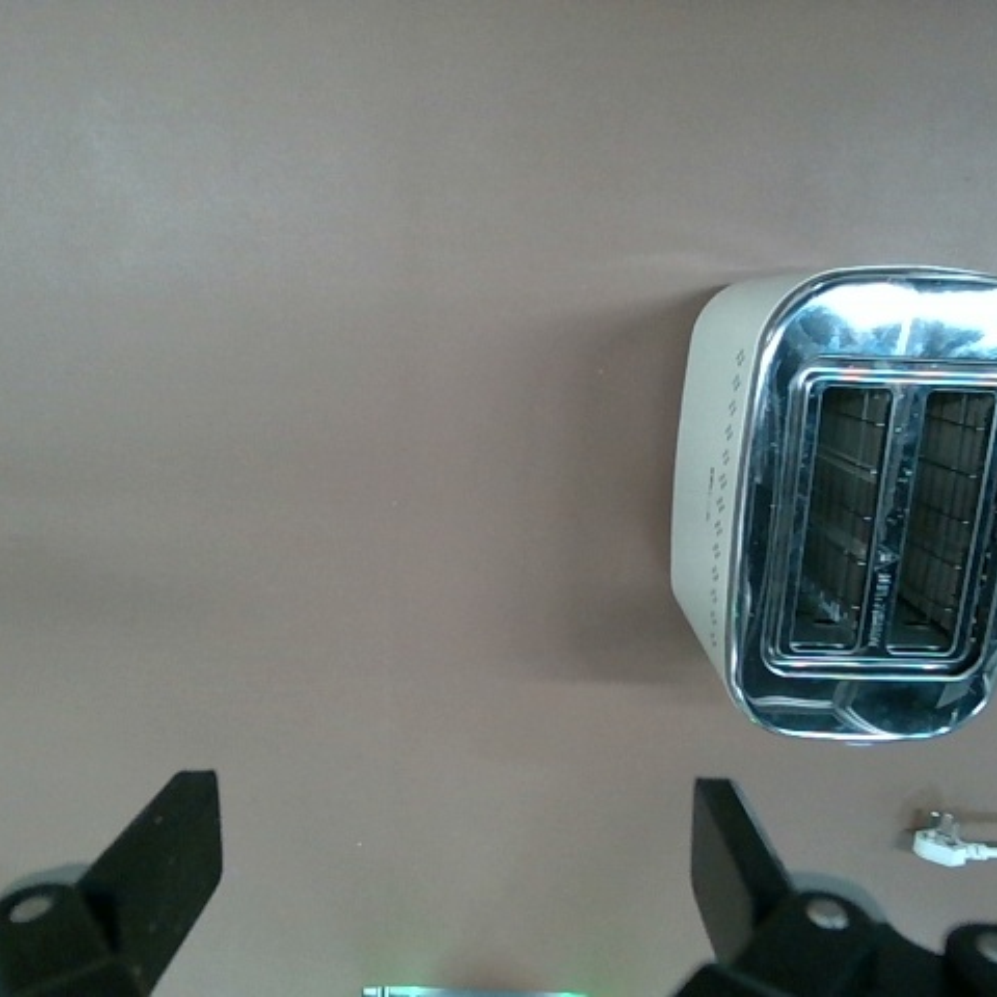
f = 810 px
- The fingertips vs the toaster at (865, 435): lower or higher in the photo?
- The fingertips are lower in the photo.
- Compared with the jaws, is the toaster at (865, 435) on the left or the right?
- I'd say right.
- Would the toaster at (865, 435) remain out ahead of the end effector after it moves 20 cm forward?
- yes
